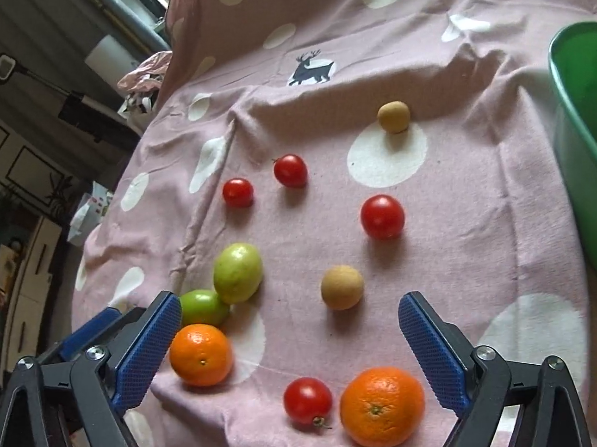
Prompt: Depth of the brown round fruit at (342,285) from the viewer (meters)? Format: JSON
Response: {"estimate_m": 0.157}

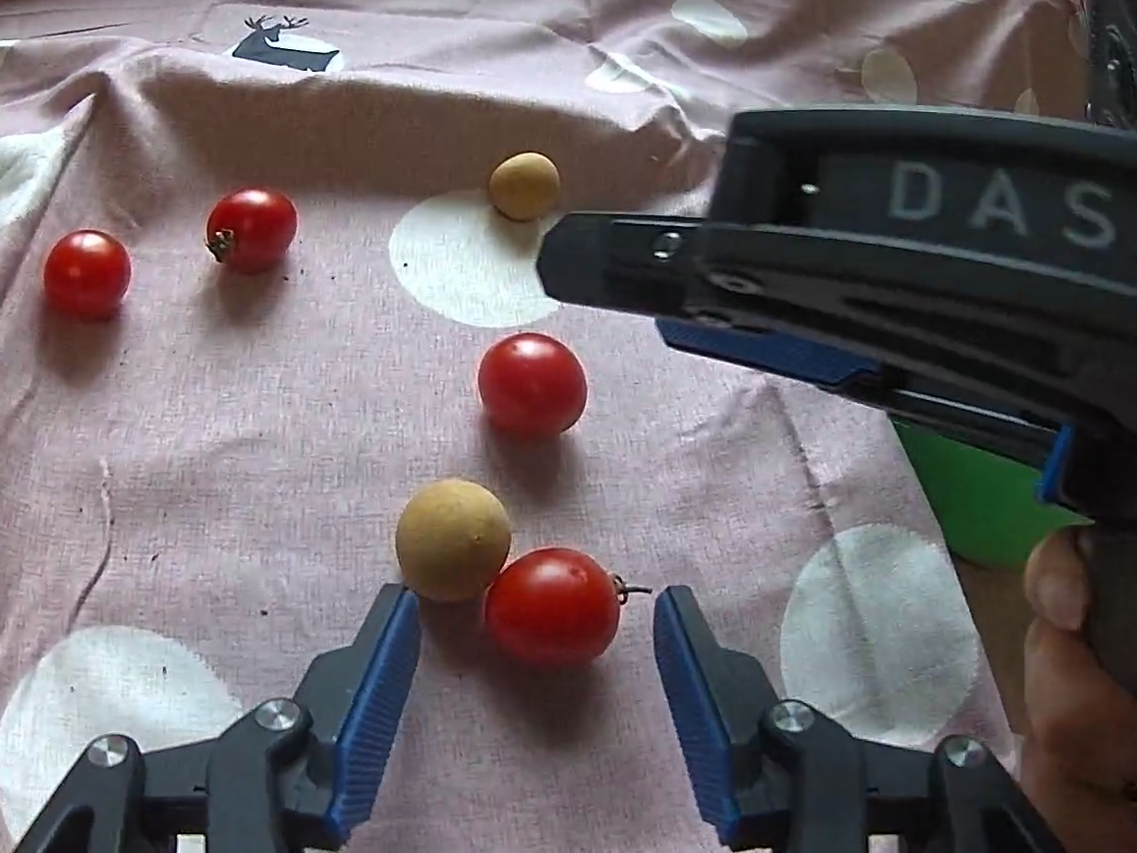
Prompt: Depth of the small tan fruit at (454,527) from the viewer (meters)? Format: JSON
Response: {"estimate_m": 0.127}

